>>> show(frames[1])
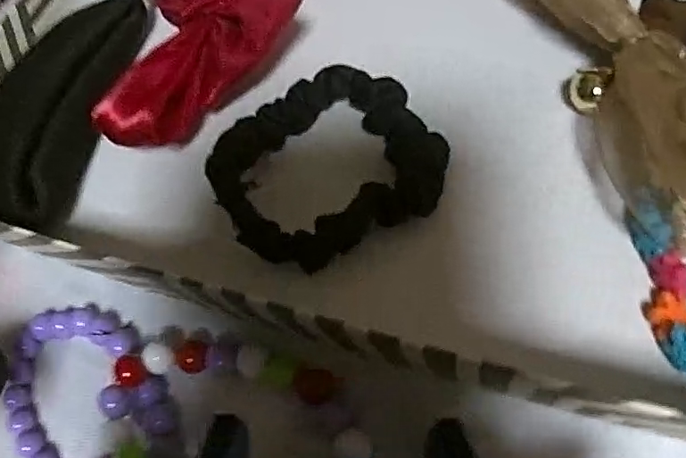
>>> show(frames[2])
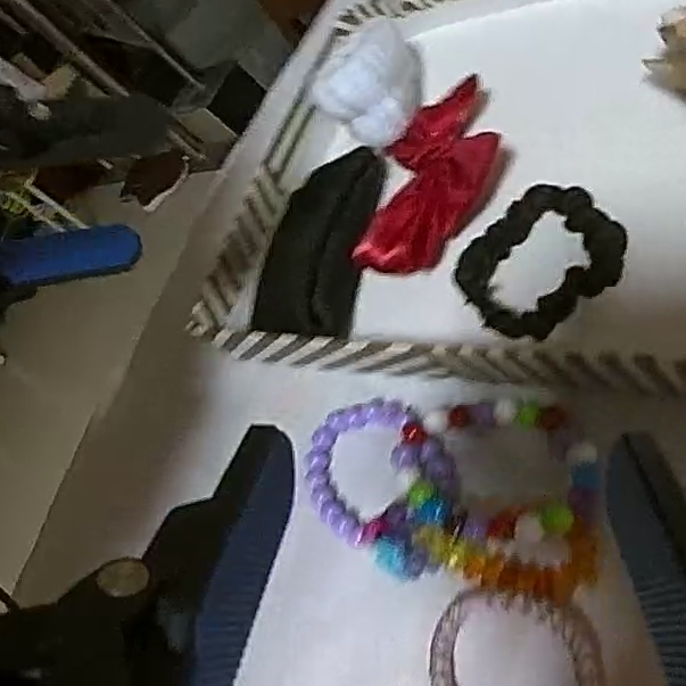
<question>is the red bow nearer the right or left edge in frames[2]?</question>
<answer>Right.</answer>
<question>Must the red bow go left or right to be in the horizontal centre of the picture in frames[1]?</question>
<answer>Right.</answer>
